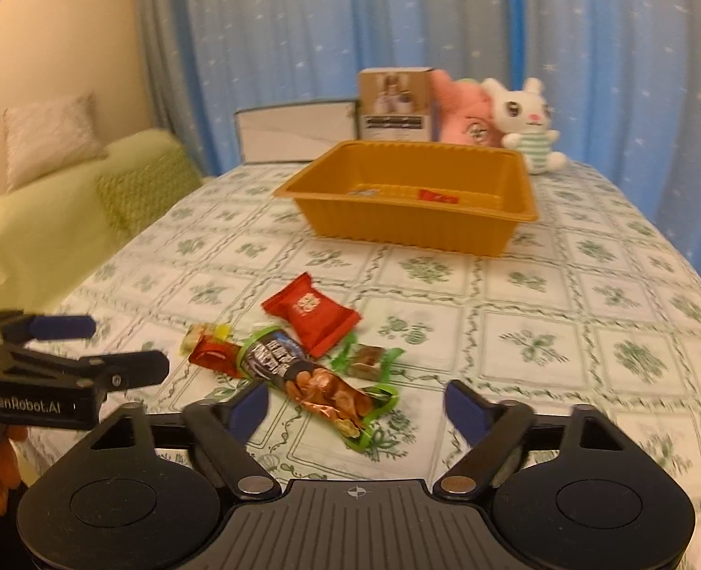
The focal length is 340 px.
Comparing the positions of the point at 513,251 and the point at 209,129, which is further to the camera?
the point at 209,129

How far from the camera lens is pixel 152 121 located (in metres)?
1.40

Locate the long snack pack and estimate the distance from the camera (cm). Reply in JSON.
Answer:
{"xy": [311, 380], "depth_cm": 20.1}

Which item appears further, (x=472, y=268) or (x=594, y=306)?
(x=472, y=268)

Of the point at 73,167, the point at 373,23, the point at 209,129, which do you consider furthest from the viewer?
the point at 209,129

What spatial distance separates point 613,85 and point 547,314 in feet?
2.41

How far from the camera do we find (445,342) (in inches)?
9.80

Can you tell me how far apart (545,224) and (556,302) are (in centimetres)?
16.3

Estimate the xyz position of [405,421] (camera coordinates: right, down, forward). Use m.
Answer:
(0.034, 0.083, 0.199)

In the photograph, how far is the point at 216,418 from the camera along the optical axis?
8.2 cm

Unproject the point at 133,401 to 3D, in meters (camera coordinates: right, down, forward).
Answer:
(-0.172, 0.089, 0.223)

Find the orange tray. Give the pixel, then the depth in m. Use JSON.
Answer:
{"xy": [472, 230], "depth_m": 0.318}

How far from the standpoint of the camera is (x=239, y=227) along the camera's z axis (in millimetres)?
456

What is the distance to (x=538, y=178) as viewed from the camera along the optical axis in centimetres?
53.2

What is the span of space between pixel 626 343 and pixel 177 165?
1.46m

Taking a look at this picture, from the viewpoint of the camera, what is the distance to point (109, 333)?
0.29m

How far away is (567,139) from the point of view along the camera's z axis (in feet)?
2.11

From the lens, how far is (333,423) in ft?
0.62

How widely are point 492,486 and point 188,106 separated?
165.1 centimetres
